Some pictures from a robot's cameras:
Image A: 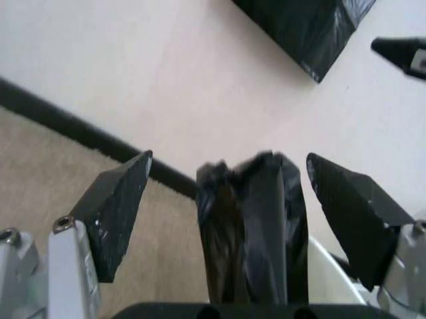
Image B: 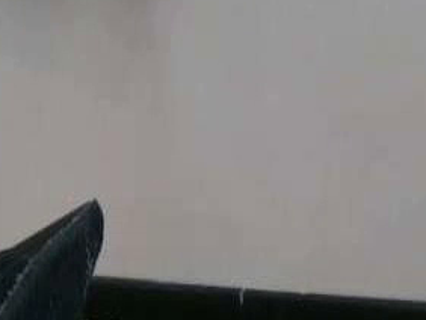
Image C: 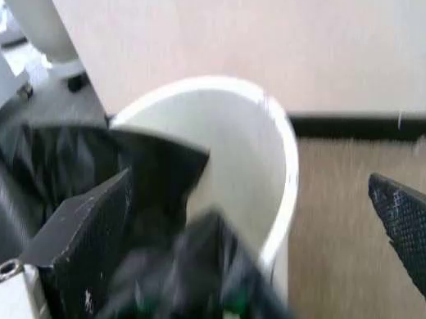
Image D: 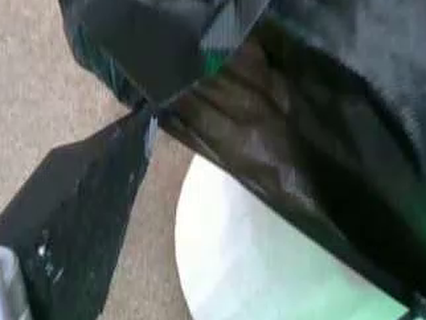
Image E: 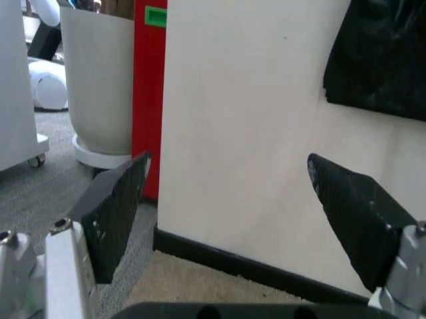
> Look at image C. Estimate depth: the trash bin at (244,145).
Around 13.0 in.
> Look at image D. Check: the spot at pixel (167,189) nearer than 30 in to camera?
Yes
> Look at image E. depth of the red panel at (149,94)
Its depth is about 27.7 in.
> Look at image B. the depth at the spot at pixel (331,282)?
It's about 22.9 in away.
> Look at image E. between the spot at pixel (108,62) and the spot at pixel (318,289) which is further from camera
The spot at pixel (108,62) is the more distant one.
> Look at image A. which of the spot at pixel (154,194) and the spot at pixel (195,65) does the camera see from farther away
That would be the spot at pixel (154,194).
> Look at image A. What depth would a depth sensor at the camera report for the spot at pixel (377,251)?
The spot at pixel (377,251) sits about 3.2 in away.
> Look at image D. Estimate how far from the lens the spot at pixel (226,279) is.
It's 13.3 in away.
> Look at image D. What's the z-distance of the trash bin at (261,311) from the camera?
I'd estimate 12.7 in.
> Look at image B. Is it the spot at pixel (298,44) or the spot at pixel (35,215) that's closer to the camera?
The spot at pixel (298,44) is the nearer one.
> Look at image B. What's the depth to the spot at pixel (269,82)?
Roughly 20.2 in from the viewpoint.
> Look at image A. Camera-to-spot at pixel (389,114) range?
The depth is 23.4 in.
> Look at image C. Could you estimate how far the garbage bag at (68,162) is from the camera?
11.7 in from the camera.
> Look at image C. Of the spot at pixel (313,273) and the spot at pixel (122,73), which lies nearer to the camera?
The spot at pixel (313,273), I think.
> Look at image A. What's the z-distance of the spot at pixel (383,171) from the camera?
Estimated at 27.1 in.
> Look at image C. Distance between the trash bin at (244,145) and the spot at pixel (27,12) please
That's roughly 40.2 in.
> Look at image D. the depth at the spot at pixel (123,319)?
14.7 in or so.
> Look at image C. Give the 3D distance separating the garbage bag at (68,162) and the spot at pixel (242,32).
It comes to 15.1 in.
